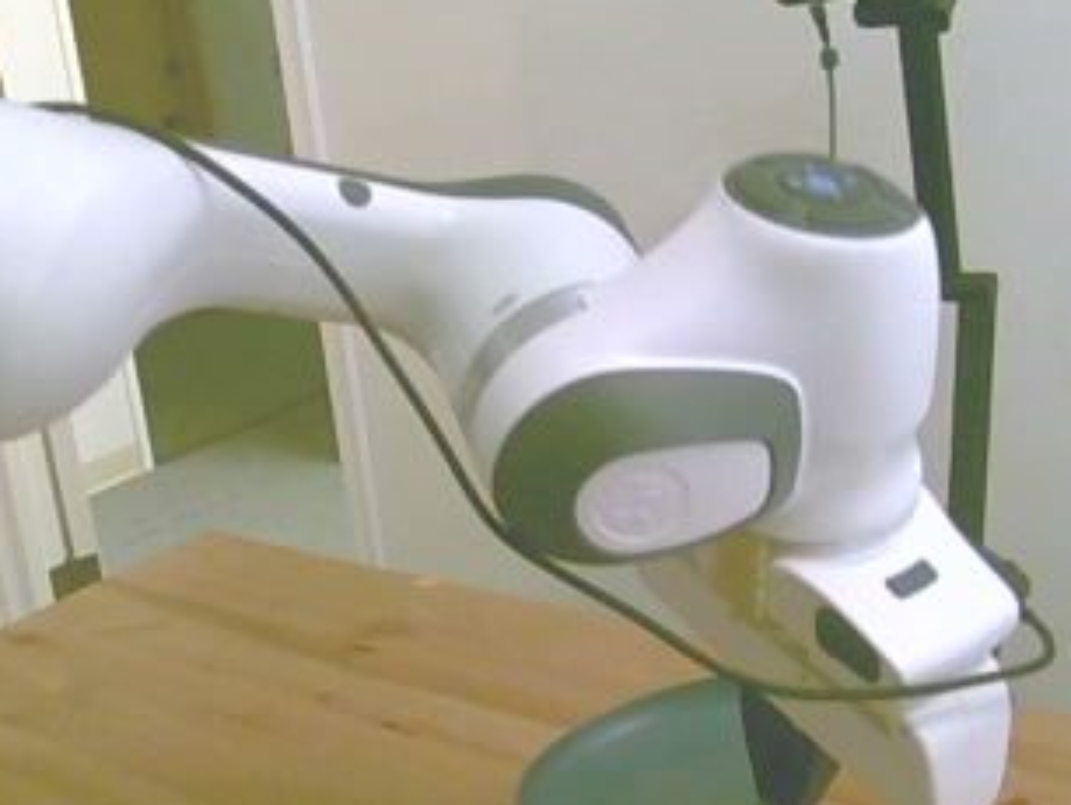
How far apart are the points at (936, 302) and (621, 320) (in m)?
0.112
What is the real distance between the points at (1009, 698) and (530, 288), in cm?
24.1
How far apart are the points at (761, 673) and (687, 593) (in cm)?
5.3
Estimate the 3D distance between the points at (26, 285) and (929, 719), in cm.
36.0
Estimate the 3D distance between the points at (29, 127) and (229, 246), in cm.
11.4
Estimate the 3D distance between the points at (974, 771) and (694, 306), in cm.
22.0
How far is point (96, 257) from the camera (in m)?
0.396
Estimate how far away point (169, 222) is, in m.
0.436
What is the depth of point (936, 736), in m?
0.508
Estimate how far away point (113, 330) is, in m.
0.410
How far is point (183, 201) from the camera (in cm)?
45.3
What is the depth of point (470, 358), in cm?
51.3
